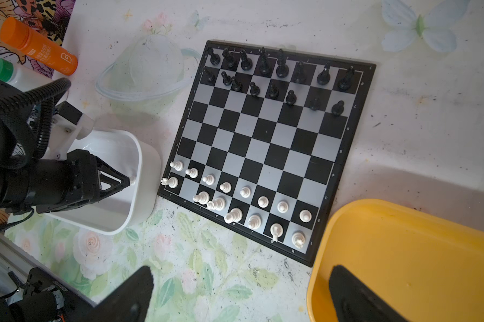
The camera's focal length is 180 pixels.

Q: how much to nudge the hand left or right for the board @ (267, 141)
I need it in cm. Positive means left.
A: -4.5
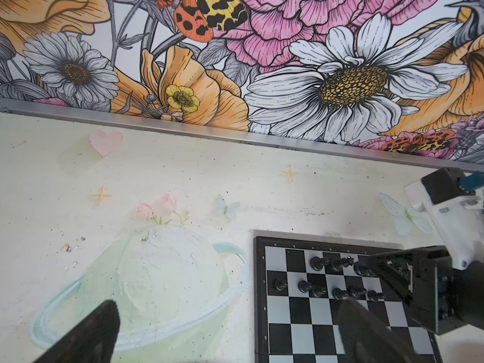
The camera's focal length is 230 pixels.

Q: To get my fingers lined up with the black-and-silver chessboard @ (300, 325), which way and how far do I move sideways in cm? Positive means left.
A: -9.9
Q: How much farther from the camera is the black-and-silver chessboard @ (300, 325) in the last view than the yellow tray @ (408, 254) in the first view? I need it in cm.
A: 7.5
